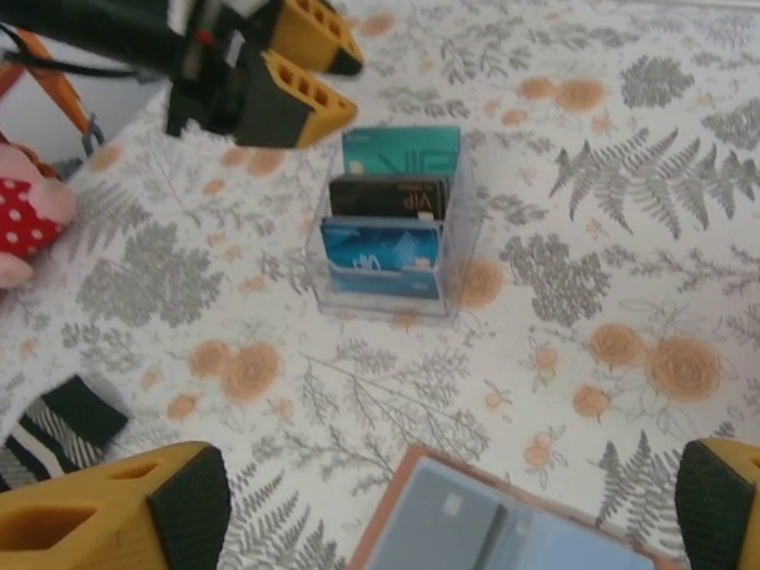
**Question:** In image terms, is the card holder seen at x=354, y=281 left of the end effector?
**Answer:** Yes

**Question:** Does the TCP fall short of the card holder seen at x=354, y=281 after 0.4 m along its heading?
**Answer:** No

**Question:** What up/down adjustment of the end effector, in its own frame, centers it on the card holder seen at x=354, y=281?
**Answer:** 0.127 m down

